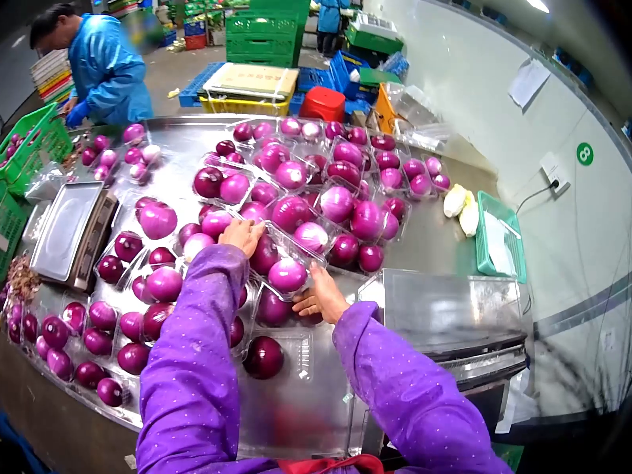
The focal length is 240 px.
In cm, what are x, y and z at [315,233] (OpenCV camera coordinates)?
(-0.2, -0.7, 55.0)

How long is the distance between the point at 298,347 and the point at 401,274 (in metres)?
0.29

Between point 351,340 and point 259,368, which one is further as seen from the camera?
point 259,368

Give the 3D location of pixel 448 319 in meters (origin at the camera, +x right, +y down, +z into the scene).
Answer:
(0.292, 0.176, 0.452)

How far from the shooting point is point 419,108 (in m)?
1.27

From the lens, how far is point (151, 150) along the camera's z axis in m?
0.65

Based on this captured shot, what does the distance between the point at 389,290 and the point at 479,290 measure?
26.9 cm

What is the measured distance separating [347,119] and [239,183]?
1.67 metres

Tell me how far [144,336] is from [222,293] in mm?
225

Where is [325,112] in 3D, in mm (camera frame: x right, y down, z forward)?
(79, -873, 1547)

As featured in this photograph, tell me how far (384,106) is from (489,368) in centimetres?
171.2

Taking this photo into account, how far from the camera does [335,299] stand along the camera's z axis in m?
0.42

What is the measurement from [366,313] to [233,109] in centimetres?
137.9

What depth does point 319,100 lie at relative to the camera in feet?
5.06

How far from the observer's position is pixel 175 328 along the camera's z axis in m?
0.28

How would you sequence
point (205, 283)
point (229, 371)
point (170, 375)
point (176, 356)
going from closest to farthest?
point (170, 375), point (176, 356), point (229, 371), point (205, 283)

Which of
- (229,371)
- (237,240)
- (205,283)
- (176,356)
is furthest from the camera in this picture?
(237,240)

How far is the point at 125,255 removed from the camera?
19.03 inches

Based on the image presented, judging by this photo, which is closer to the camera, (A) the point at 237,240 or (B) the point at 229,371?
(B) the point at 229,371

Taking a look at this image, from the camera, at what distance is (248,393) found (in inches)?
17.99

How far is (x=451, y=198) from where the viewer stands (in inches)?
31.27

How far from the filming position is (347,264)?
2.092 feet
